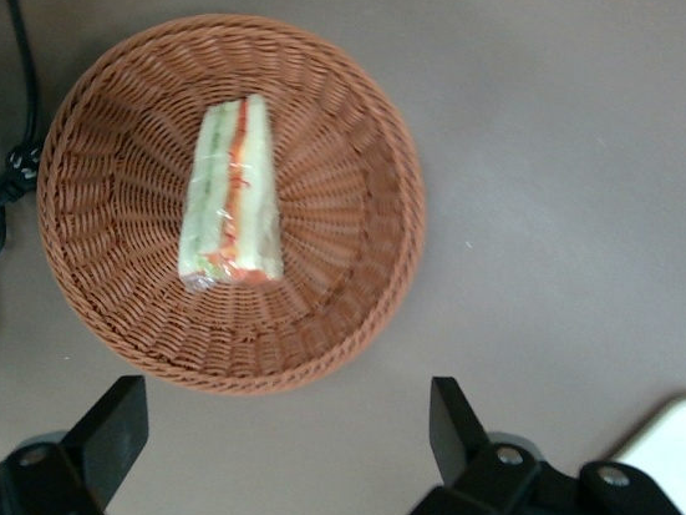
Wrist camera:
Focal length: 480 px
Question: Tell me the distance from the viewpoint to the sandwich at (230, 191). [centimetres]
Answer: 32.5 cm

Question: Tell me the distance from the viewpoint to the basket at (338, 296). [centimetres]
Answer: 41.5 cm

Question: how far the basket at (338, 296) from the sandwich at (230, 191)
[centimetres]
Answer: 14.3 cm

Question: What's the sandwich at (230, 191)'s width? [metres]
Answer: 0.063 m

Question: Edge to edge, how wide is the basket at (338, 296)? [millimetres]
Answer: 289 mm

